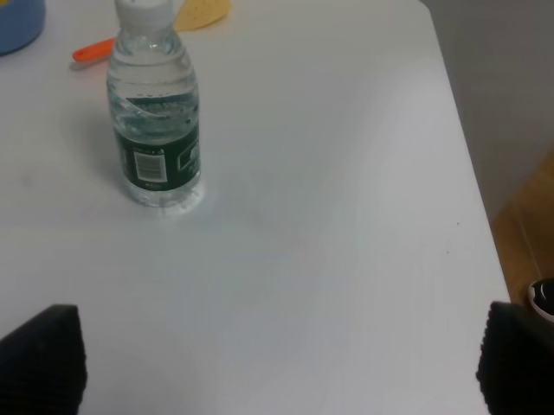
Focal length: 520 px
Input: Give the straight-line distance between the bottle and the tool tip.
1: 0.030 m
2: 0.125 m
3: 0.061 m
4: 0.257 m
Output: 4
